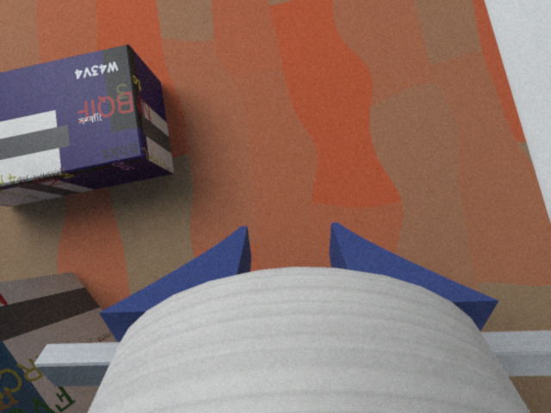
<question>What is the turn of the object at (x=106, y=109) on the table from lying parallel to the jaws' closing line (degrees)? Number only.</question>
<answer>8</answer>
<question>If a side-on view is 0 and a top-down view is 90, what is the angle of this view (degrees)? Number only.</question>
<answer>83</answer>
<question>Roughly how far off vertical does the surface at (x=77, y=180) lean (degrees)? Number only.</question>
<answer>0</answer>
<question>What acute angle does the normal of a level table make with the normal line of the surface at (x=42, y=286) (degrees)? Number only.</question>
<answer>90</answer>
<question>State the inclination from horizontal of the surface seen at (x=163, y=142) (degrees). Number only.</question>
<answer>90</answer>
